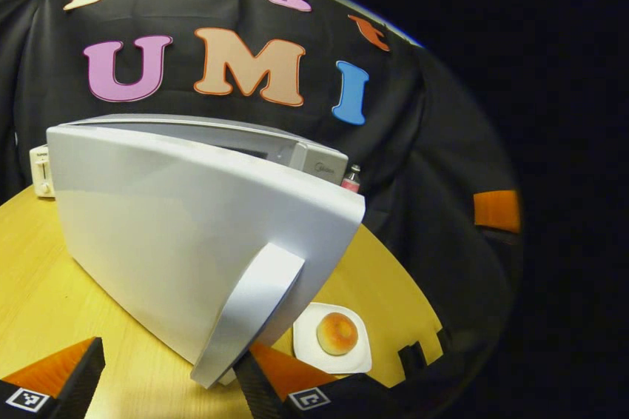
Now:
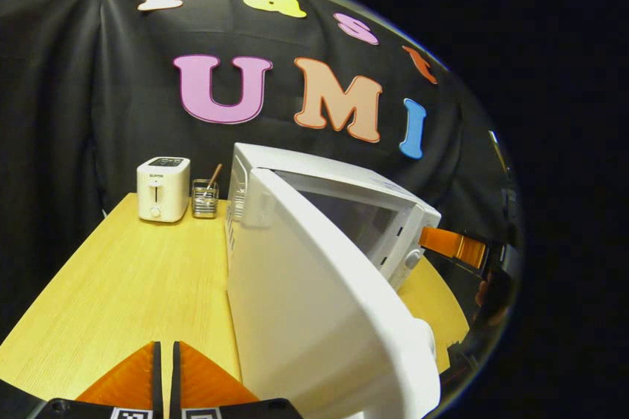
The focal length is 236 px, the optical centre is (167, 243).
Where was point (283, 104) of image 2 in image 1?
[184, 75]
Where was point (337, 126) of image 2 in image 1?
[246, 91]
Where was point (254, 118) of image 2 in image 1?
[155, 93]
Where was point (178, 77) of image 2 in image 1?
[87, 64]
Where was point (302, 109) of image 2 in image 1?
[202, 77]
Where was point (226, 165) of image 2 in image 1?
hidden
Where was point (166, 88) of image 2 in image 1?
[79, 76]
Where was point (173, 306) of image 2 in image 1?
[14, 267]
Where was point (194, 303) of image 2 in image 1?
[33, 265]
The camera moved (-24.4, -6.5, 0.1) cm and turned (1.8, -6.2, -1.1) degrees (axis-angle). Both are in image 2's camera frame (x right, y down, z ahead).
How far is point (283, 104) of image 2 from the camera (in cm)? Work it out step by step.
In image 1: (184, 75)
Lens distortion: too large to triangulate
Depth ≈ 55.8 cm
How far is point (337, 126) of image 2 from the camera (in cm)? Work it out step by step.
In image 1: (246, 91)
Lens distortion: too large to triangulate
Depth ≈ 53.0 cm
